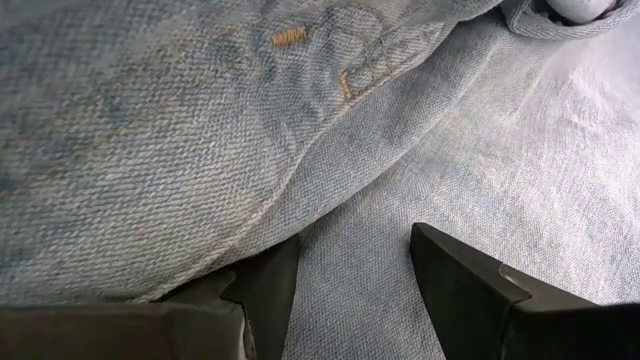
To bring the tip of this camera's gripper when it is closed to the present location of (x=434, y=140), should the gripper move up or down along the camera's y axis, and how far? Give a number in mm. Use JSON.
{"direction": "up", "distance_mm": 36}

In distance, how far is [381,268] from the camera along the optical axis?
10.4 centimetres

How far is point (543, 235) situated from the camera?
12.5cm

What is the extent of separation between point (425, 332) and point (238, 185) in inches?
2.87

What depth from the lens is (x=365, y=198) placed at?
11.4cm

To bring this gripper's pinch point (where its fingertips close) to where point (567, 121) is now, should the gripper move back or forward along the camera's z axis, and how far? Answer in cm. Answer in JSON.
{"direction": "forward", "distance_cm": 3.7}

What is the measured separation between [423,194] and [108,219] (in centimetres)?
9.6

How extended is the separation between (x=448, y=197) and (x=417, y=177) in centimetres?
1.3

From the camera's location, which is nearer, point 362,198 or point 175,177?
point 175,177

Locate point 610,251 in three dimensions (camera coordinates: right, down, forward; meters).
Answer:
(0.118, 0.028, 0.132)

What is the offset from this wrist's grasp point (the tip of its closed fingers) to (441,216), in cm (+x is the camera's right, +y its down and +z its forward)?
(3.2, -0.7, 0.7)

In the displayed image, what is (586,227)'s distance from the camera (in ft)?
0.434

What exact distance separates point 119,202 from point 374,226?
7.5 centimetres

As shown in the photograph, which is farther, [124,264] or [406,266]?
[406,266]

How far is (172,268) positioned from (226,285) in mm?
13

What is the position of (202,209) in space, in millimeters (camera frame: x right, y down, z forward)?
(-27, 6, 72)

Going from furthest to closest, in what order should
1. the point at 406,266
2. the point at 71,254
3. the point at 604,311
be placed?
the point at 406,266 → the point at 71,254 → the point at 604,311

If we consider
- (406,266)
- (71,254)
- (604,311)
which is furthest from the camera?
(406,266)

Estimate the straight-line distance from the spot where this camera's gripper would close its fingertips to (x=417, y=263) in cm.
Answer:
2.3

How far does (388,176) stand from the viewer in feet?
0.390

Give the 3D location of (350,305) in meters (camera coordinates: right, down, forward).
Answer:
(0.008, 0.037, 0.098)

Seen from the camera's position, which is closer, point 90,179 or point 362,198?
point 90,179

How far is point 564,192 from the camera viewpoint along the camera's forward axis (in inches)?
5.29

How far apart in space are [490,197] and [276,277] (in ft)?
0.294

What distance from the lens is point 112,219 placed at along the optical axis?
6.4 centimetres

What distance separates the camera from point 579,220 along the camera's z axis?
132 mm

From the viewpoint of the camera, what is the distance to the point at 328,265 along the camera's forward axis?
0.102m
